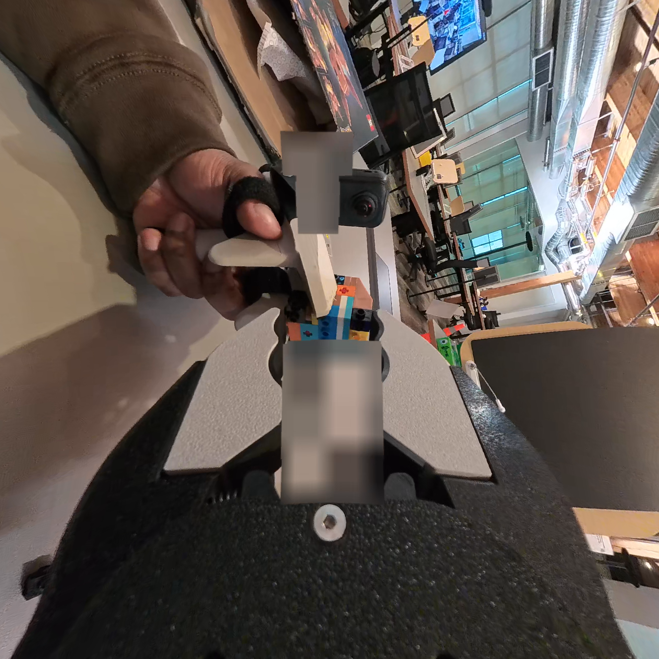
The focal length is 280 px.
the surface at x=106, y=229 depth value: 7.6 inches.
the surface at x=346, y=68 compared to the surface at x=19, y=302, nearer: The surface at x=19, y=302.
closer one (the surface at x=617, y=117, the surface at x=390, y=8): The surface at x=390, y=8.
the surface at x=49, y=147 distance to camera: 6.9 inches.
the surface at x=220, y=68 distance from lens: 12.9 inches.
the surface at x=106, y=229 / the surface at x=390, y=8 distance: 180.1 inches.
